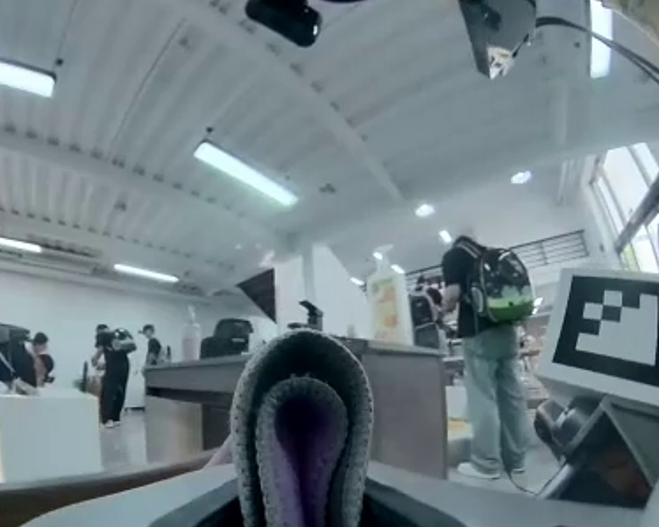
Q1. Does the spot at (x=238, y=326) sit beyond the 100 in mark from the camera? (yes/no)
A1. no

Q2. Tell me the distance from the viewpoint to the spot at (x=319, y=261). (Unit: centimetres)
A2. From the lens, the spot at (x=319, y=261) is about 422.2 cm away.

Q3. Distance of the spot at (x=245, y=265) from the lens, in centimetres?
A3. The spot at (x=245, y=265) sits 515.2 cm from the camera.

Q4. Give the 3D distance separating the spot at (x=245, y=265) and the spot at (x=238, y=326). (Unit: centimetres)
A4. The estimated distance from the spot at (x=238, y=326) to the spot at (x=245, y=265) is 343.9 cm.

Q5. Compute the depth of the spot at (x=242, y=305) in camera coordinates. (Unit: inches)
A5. The spot at (x=242, y=305) is at a depth of 234.3 in.

